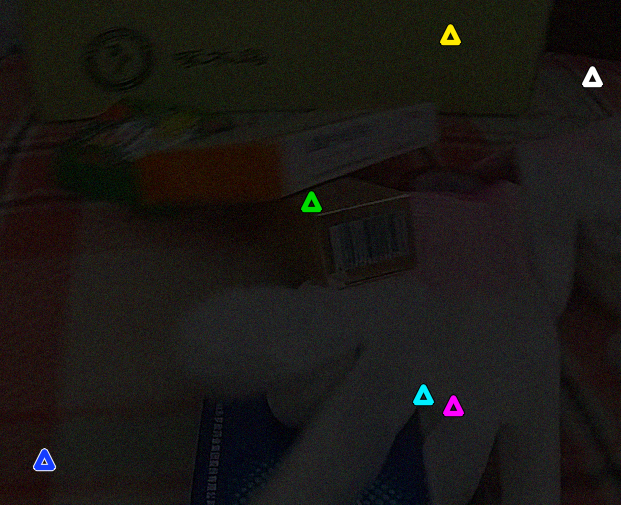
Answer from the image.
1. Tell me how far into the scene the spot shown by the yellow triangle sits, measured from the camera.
35.1cm
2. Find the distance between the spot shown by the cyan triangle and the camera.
15.5cm
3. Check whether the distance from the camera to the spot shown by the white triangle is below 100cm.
Yes
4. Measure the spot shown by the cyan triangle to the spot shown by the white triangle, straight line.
40.9cm
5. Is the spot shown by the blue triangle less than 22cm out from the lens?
Yes
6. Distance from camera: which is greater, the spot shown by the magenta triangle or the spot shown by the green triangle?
The spot shown by the green triangle
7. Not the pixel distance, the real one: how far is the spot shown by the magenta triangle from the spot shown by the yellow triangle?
25.3cm
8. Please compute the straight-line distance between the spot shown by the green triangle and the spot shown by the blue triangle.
11.1cm
